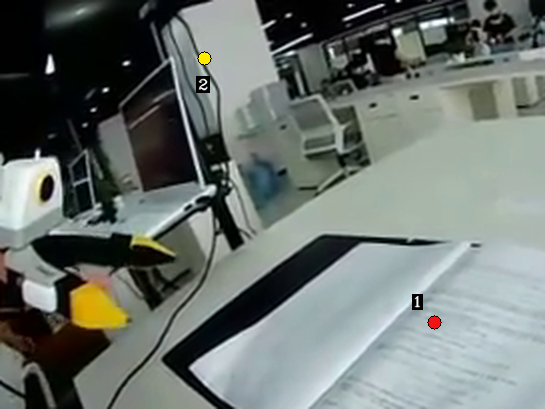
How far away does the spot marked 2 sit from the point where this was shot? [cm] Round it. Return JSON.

{"value_cm": 459}

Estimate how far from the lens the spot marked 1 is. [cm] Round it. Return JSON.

{"value_cm": 33}

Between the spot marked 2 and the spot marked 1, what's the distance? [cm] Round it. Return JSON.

{"value_cm": 471}

